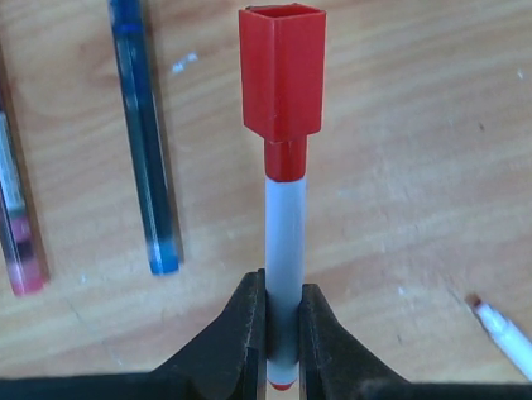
longest extent of the red cap at (281,36) - 0.033 m
the red cap at (281,36) distance from lens - 0.082 m
the white pen at (522,352) ↔ the red cap at (281,36) distance - 0.145 m
depth at the white pen at (522,352) - 0.173 m
